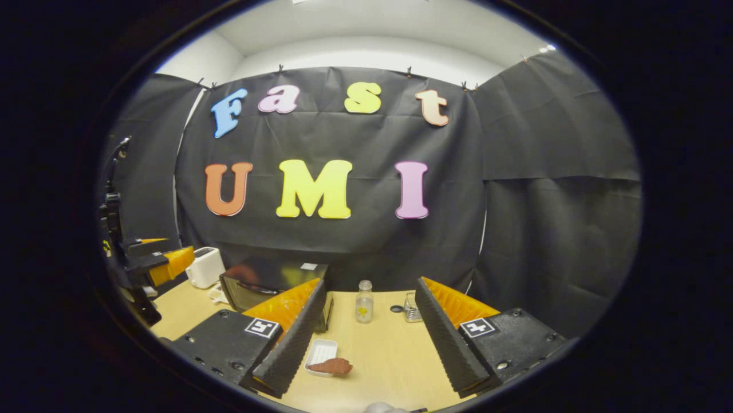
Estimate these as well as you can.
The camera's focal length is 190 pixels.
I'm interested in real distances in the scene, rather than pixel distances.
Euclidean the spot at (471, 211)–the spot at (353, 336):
835 mm
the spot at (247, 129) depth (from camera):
740 mm
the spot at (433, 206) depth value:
847 mm
